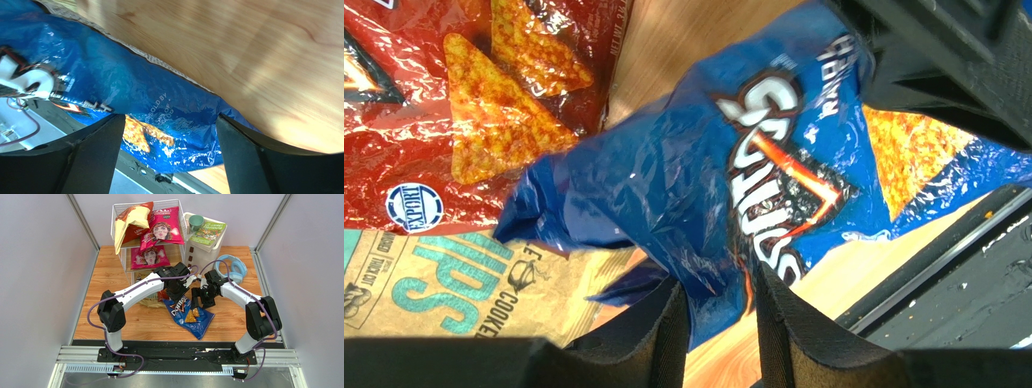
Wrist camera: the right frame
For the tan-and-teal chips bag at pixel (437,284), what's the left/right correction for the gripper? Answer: Roughly 0.193 metres left for the tan-and-teal chips bag at pixel (437,284).
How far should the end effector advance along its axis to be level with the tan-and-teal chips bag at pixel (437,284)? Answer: Still 0.049 metres.
